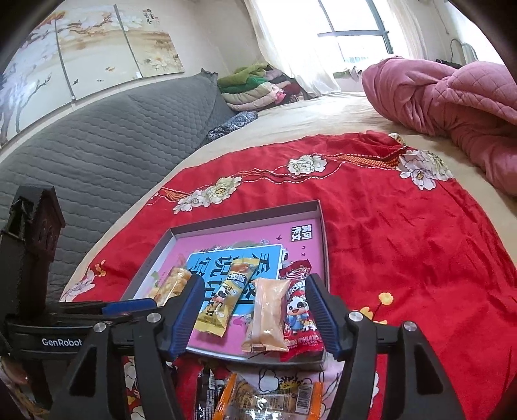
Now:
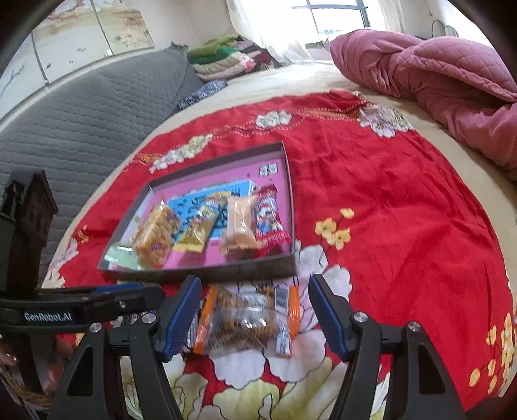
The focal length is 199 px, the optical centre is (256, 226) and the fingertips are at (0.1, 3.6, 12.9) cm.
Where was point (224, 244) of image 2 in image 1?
[248, 341]
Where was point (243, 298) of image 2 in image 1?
[263, 400]
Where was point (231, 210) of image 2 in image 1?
[259, 304]
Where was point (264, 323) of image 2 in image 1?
out of view
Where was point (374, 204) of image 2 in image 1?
[414, 283]
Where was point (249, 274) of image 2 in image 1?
[273, 368]
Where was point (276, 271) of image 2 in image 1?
[301, 368]
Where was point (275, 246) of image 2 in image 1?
[305, 350]
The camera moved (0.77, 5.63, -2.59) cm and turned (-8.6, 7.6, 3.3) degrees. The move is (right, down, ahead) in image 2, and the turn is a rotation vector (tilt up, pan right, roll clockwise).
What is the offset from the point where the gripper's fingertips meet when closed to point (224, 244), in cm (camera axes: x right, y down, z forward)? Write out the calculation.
Match in image 1: (248, 341)
Lens distortion: too large to triangulate
Depth by eye ~ 17.9 cm
Right of the camera = (x - centre x) * depth / focal length = (224 - 256) * 17.9 / 199 = -2.9 cm
Down from the camera = (y - centre y) * depth / focal length = (244 - 226) * 17.9 / 199 = 1.6 cm
From the fingertips = (right, down, depth) - fingertips = (-2.9, 1.6, 17.9) - (0.1, 3.6, 12.9) = (-3.0, -2.0, 5.0) cm
Between the fingers? no
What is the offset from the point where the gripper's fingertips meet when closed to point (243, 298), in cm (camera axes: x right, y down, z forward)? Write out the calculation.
Match in image 1: (263, 400)
Lens distortion: too large to triangulate
Depth by eye ~ 15.2 cm
Right of the camera ~ -1.0 cm
Down from the camera ~ 5.8 cm
From the fingertips = (right, down, depth) - fingertips = (-1.0, 5.8, 15.2) - (0.1, 3.6, 12.9) = (-1.1, 2.2, 2.3) cm
Between the fingers? no
